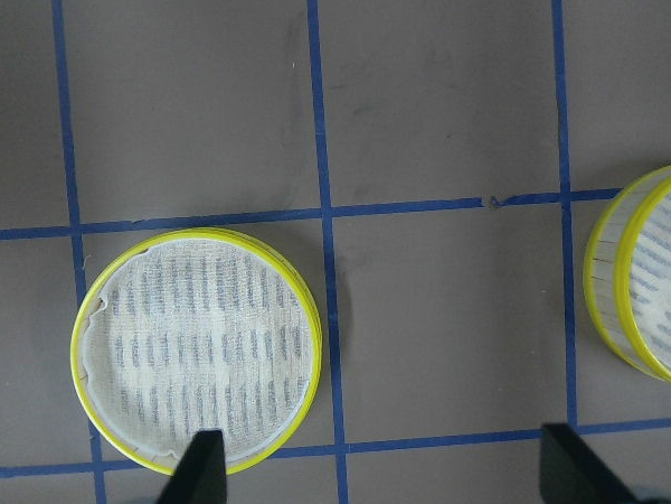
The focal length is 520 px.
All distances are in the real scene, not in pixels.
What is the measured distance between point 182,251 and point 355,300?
172mm

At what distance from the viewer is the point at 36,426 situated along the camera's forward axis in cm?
52.2

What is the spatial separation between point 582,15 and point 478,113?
13.9 cm

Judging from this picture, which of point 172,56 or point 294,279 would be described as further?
point 172,56

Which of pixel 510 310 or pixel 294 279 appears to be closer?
pixel 294 279

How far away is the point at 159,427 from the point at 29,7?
0.42 meters

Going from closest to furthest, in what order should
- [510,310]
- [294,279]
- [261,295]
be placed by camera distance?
1. [294,279]
2. [261,295]
3. [510,310]

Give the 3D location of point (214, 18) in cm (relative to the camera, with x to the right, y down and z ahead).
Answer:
(-11.6, -22.3, 49.3)

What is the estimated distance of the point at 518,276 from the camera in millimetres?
518

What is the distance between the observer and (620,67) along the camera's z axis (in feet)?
1.64

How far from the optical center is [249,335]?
492 millimetres

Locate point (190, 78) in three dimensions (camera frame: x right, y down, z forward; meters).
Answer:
(-0.139, -0.166, 0.497)

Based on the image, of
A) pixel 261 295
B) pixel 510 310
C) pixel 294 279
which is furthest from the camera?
pixel 510 310

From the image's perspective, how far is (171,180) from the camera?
50.4 centimetres

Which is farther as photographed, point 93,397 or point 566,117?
point 566,117

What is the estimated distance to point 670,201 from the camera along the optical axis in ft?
1.57

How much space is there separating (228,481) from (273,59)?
16.56 inches

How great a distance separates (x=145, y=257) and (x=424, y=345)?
0.922 ft

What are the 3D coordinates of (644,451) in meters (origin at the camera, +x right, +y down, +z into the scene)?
(0.322, 0.208, 0.534)

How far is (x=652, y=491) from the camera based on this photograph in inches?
21.14

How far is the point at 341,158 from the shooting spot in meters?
0.51

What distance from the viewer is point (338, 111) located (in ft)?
1.64

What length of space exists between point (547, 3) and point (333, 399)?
0.44m
